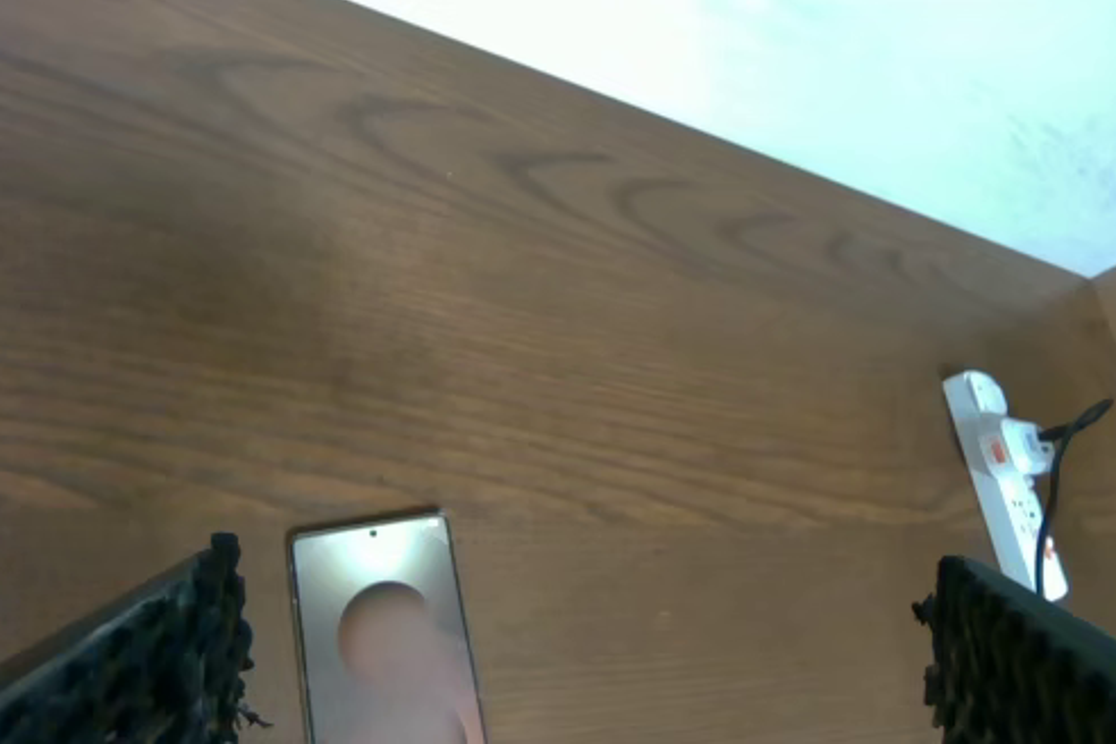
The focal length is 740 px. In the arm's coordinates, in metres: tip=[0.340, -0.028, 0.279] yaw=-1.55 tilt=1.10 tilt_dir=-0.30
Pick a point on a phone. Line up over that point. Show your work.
Phone: at (386, 668)
Going straight down, the gripper lands at: (234, 719)
Gap right in the image ≈ 0.059 m
Gap up in the image ≈ 0.025 m
Image right, in the arm's axes = (cos(yaw), sin(yaw)) = (cos(-1.55), sin(-1.55)) = (0.021, -1.000)
Image up, in the arm's axes = (-sin(yaw), cos(yaw)) = (1.000, 0.021)
Move = gap right · image right + gap up · image up = 0.059 · (0.021, -1.000) + 0.025 · (1.000, 0.021) = (0.026, -0.058) m
Goal = tip + move = (0.340, -0.028) + (0.026, -0.058) = (0.366, -0.086) m
Length of the move = √(0.026² + (-0.058)²) = 0.064 m
Lined up already (within 0.02 m)? 0.064 ≥ 0.02, so no
